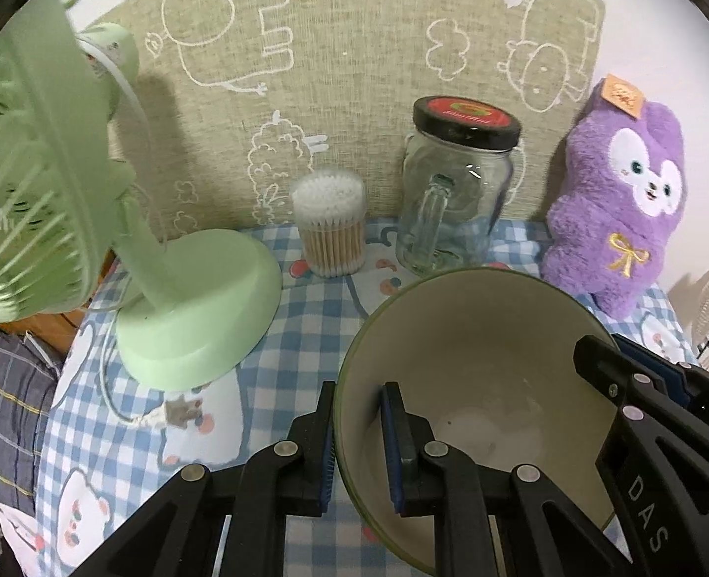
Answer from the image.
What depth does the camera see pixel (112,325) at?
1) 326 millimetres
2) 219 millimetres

2

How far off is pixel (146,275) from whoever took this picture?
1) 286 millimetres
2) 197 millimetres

2

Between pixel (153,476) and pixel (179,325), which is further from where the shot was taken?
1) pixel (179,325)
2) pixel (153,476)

1

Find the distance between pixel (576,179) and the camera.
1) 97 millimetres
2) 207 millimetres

2

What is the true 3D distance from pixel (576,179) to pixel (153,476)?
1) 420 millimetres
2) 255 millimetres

1

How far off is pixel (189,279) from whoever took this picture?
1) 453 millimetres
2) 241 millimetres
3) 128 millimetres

2

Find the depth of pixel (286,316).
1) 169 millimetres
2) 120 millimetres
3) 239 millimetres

3

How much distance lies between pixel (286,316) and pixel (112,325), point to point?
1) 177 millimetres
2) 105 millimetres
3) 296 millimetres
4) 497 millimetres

1

